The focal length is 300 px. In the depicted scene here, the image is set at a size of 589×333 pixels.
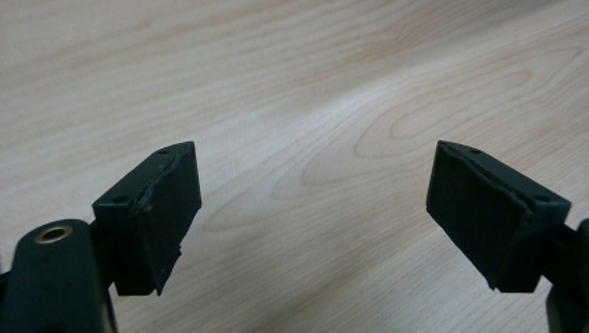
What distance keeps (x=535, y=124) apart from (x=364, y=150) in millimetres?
102

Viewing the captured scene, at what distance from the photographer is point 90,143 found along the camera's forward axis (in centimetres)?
14.3

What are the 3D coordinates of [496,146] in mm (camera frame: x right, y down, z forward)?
(107, -11, 159)

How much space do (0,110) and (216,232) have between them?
0.411ft

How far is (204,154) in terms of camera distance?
0.145 m

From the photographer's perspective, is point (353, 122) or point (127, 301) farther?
point (353, 122)

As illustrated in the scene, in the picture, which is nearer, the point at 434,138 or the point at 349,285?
the point at 349,285

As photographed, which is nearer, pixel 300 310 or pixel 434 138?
pixel 300 310

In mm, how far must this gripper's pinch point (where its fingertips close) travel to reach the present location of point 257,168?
43

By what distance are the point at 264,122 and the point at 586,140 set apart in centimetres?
17.7

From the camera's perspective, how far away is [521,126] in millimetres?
166

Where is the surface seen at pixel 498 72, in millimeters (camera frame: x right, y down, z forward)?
(125, -58, 183)

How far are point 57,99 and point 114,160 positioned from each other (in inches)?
1.96

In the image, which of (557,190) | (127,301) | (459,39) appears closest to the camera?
(127,301)

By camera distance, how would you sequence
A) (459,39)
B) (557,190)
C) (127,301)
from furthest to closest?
(459,39) > (557,190) > (127,301)

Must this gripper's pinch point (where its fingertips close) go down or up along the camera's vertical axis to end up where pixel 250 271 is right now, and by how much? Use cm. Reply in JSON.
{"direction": "down", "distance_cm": 4.7}

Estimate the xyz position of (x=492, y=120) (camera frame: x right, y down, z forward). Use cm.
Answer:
(11.0, -2.6, 16.7)

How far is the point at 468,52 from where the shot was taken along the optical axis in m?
0.189

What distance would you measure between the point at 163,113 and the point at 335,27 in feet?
0.385

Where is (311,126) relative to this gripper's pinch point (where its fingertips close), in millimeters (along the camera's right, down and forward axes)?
(4, -16, 49)

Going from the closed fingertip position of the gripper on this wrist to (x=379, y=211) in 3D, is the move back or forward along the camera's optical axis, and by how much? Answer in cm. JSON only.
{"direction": "forward", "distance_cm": 3.1}

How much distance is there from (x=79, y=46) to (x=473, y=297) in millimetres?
236

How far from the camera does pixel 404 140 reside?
157mm

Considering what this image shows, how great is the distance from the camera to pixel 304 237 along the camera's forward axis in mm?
131

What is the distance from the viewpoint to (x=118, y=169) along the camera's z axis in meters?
0.138

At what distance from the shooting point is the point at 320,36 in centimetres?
18.6

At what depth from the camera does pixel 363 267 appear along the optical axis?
127 mm
